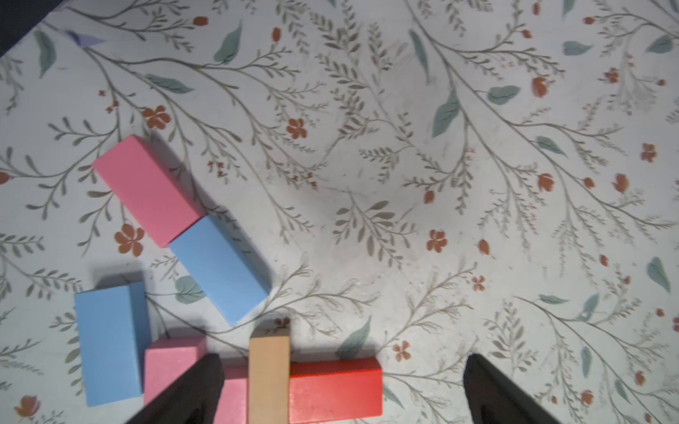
### From where this photo was taken, how far away is the tan block at (268, 389)?
a: 10 cm
b: 26 cm
c: 43 cm
d: 16 cm
d

### From where this photo was taken, how far away is the blue block at (111, 343)?
a: 15 cm
b: 27 cm
a

### From where this photo was taken, how far away is the red block at (336, 390)?
a: 28 cm
b: 16 cm
b

### From where this photo was taken, how far away is pixel (43, 304)?
a: 8 cm
b: 16 cm
b

### From where this photo was taken, how far away is the pink block at (171, 361)?
a: 15 cm
b: 33 cm
c: 7 cm
d: 3 cm
a

### From where this photo was taken, how far away is pixel (563, 228)?
a: 11 cm
b: 73 cm
c: 21 cm
d: 39 cm
c

